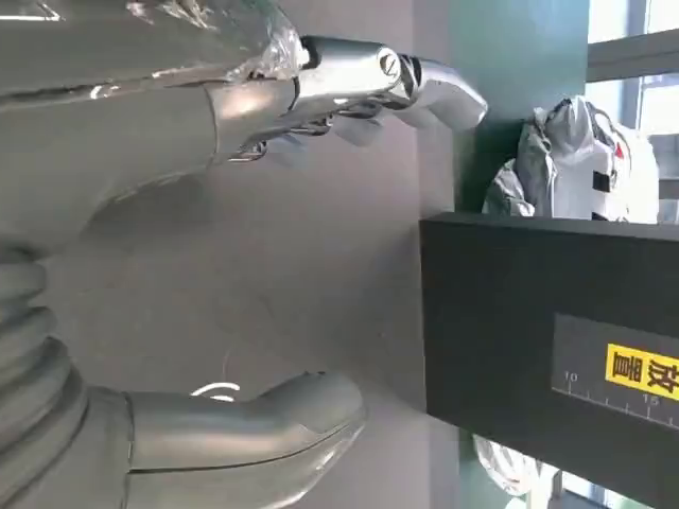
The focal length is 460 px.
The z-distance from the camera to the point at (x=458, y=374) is 32 cm.
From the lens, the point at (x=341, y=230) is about 26 cm away.
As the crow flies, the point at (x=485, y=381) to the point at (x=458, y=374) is 2 cm.
